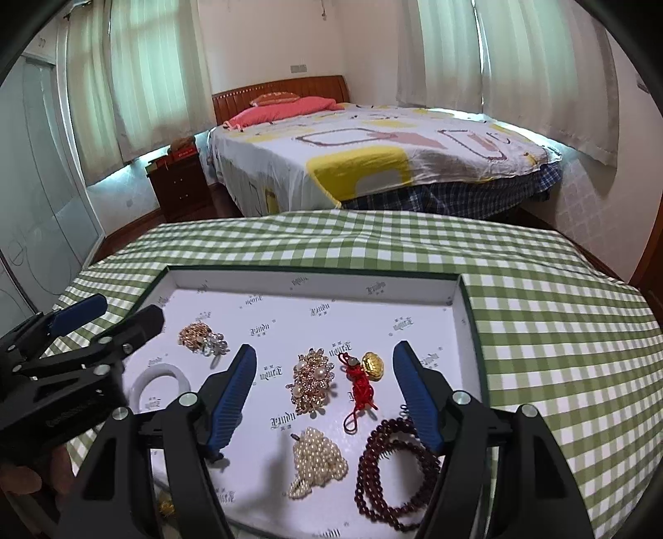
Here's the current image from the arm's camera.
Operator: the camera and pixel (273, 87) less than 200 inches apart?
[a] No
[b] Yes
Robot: [b] Yes
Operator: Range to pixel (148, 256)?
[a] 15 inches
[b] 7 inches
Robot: [a] 15 inches
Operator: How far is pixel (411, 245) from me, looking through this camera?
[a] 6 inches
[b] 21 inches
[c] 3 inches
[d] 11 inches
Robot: [d] 11 inches
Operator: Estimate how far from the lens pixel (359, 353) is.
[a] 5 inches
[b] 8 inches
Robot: [b] 8 inches
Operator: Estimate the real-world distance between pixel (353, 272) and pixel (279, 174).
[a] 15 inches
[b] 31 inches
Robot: [a] 15 inches
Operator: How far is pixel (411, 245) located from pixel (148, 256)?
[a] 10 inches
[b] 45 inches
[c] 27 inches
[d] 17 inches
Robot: [d] 17 inches
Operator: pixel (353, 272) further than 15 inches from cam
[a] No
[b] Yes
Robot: [a] No
